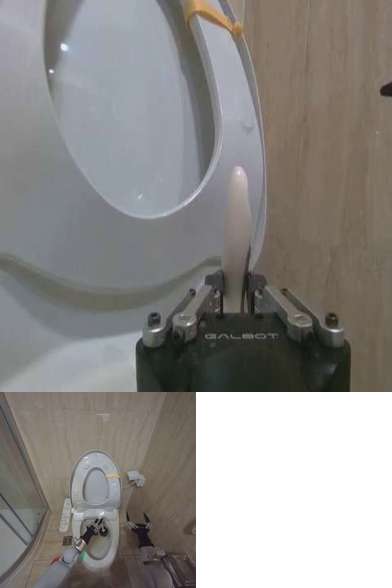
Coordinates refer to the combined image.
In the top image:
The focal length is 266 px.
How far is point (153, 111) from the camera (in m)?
0.371
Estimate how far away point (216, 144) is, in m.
0.349
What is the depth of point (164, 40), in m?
0.398
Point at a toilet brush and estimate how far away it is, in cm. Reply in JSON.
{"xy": [236, 228], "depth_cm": 18.6}
